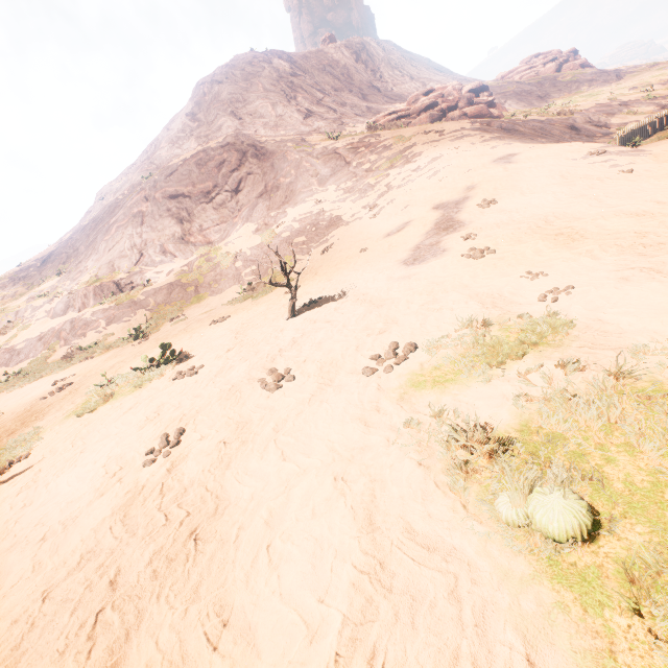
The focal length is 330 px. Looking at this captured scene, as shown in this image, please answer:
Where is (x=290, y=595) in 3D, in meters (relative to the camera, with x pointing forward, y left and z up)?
(2.23, 0.29, -1.74)

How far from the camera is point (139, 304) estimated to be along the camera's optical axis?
18.9 metres

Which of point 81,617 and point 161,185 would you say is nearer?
point 81,617

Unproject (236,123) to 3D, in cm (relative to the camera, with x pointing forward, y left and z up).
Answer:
(3378, 987, 2127)

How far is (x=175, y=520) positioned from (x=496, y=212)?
1105 centimetres

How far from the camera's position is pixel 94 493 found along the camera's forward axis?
426 cm

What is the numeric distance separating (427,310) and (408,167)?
1447 centimetres

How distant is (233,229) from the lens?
78.6ft

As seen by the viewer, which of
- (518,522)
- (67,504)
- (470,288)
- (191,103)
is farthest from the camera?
(191,103)

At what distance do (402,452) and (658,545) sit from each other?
1698 millimetres

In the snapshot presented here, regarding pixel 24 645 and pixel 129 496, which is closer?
pixel 24 645

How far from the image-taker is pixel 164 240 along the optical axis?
958 inches

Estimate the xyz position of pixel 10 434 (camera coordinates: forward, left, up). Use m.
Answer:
(8.04, 7.78, -2.42)

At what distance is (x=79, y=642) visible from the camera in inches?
95.4

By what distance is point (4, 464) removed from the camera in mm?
6129

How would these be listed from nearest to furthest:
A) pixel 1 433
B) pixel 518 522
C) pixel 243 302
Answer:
pixel 518 522, pixel 1 433, pixel 243 302

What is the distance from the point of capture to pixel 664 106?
2702 centimetres

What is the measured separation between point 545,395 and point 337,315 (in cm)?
509

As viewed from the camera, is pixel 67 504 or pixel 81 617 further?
pixel 67 504

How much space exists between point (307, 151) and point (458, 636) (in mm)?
26873

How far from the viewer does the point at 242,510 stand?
10.1ft

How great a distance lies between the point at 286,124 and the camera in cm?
3322

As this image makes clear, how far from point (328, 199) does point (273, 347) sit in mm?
14973
